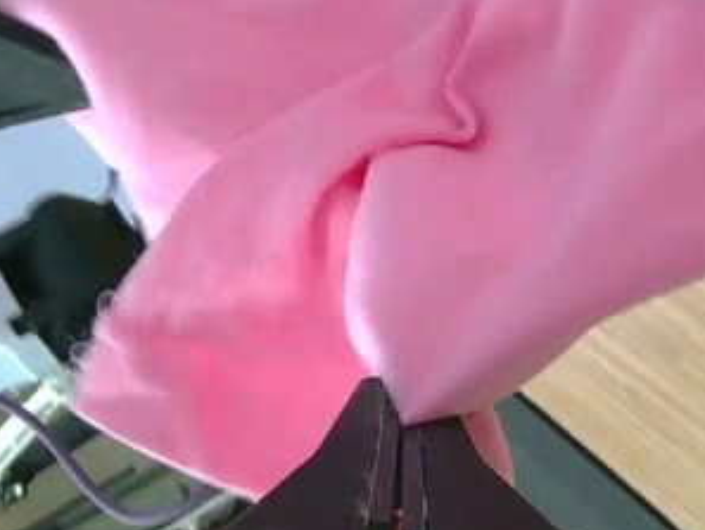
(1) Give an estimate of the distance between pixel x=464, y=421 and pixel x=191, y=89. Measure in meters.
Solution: 0.136 m
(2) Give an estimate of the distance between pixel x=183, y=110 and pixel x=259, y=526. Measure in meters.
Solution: 0.155 m
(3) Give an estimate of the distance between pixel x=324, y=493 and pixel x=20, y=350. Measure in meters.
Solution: 0.460 m
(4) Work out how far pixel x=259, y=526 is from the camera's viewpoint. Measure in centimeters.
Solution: 8.3 cm
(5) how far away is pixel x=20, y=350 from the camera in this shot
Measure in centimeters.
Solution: 51.5 cm
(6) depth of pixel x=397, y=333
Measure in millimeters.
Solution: 137 mm
